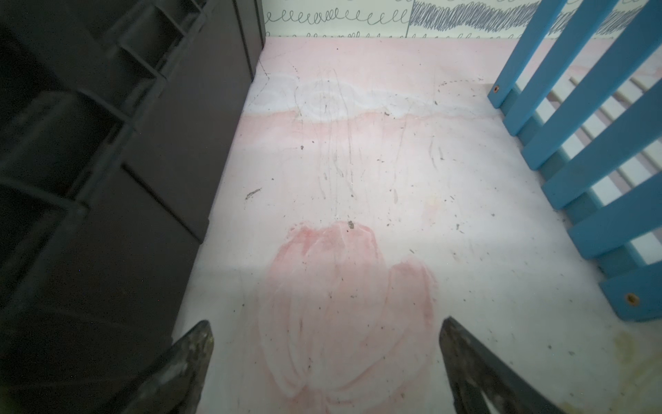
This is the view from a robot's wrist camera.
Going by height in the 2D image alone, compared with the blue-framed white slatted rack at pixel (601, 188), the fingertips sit lower.
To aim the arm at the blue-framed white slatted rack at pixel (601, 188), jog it 19 cm right and 2 cm up.
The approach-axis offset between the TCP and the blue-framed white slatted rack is 8 cm.
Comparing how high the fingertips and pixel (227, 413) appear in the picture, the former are higher.
